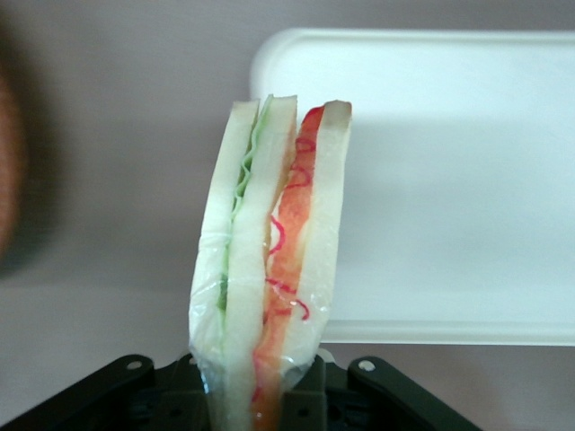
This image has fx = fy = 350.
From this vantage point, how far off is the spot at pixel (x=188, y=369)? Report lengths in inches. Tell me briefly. The depth of the spot at pixel (x=188, y=369) is 4 inches.
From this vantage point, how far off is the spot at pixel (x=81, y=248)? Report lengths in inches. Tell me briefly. The depth of the spot at pixel (x=81, y=248) is 12 inches.
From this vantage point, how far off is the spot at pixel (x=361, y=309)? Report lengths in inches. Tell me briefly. The depth of the spot at pixel (x=361, y=309) is 13 inches.
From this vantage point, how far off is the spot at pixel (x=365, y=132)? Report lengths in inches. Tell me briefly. The depth of the spot at pixel (x=365, y=132) is 10 inches.
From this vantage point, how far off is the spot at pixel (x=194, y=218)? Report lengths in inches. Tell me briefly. The depth of the spot at pixel (x=194, y=218) is 12 inches.
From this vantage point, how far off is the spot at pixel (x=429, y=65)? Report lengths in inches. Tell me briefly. The depth of the spot at pixel (x=429, y=65) is 10 inches.
